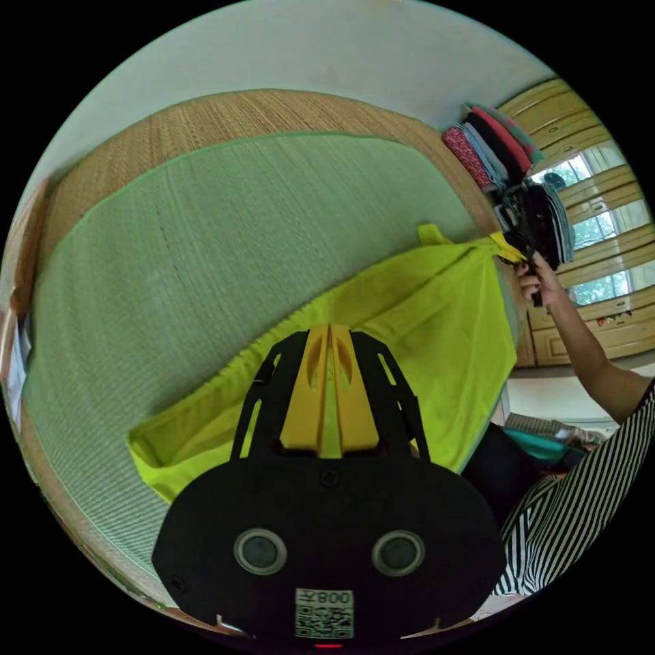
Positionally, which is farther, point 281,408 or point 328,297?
point 328,297

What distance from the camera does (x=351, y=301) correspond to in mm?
229

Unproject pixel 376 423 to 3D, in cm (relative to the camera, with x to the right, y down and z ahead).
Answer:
(1.8, 3.4, 6.7)

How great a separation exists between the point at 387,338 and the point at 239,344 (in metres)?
0.172

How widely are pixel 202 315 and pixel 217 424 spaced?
108 mm

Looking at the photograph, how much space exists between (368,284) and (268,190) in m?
0.191

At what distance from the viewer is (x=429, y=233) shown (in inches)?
12.32

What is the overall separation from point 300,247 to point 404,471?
0.235 m

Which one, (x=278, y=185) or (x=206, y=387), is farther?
(x=278, y=185)

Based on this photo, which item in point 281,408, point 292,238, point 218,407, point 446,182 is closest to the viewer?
point 281,408

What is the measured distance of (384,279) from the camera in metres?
0.250

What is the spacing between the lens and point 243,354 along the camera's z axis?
17.9cm

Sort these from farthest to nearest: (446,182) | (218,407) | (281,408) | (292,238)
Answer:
1. (446,182)
2. (292,238)
3. (218,407)
4. (281,408)

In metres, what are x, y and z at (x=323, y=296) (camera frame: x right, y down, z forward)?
(-0.007, -0.042, 0.217)

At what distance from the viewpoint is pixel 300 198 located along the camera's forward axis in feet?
0.757

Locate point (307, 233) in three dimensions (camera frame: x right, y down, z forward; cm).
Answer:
(-2.8, -12.9, 22.7)

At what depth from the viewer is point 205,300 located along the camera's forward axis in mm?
173

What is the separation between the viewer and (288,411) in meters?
0.071

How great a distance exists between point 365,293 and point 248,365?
0.529 ft

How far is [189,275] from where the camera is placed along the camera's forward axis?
0.551 ft

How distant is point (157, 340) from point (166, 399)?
0.060m

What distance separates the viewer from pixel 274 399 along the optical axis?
0.247 feet
